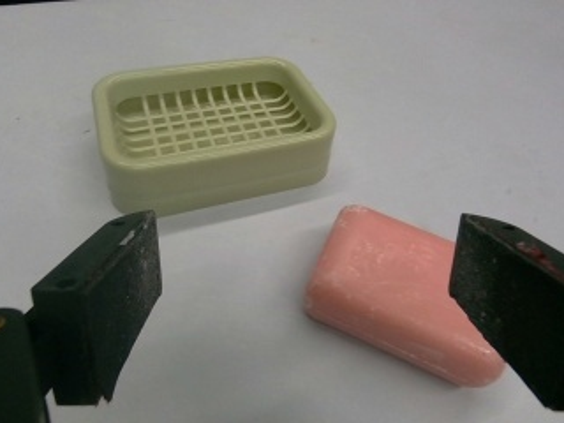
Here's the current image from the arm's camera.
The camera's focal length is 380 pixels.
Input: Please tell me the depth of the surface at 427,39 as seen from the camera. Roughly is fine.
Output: 14 inches
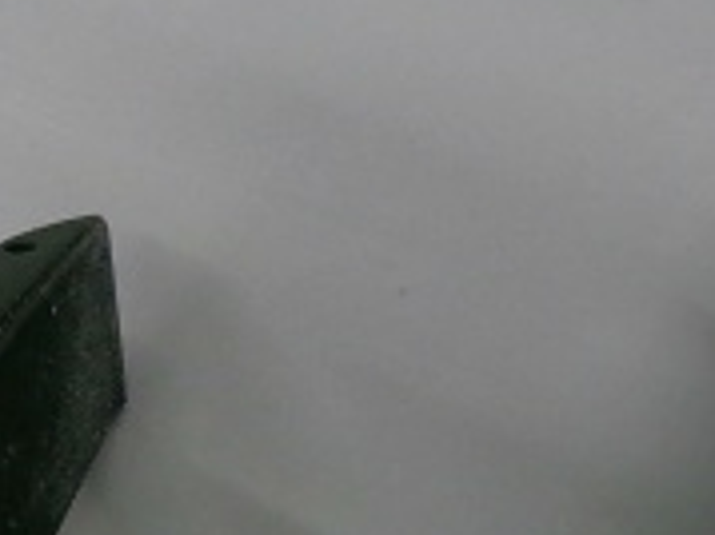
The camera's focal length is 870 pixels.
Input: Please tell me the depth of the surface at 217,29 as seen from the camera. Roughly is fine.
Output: 5 inches
